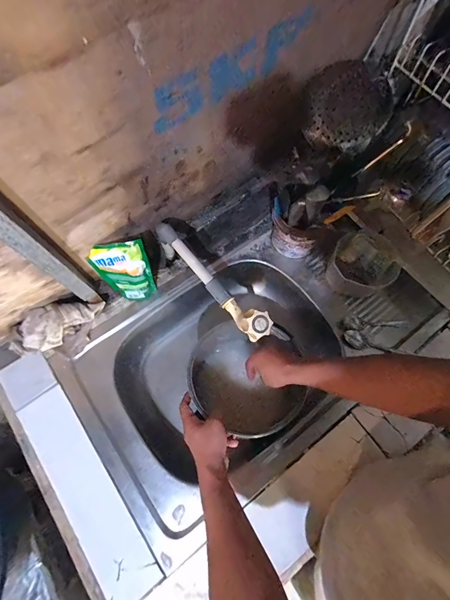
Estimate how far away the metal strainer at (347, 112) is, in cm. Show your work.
Endpoints: (347, 59), (348, 153)
Actual span ≈ 17.5 cm
Apparent span = √((348 − 347)² + (153 − 59)²) = 94 px
Focal length ≈ 310 px
Depth = focal length × actual span / apparent span = 310 × 17.5 / 94 = 57.7 cm
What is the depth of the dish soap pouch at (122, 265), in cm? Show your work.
Endpoints: (116, 242), (135, 301)
Actual span ≈ 12.9 cm
Apparent span = √((135 − 116)² + (301 − 242)²) = 62 px
Depth = focal length × actual span / apparent span = 310 × 12.9 / 62 = 64.5 cm
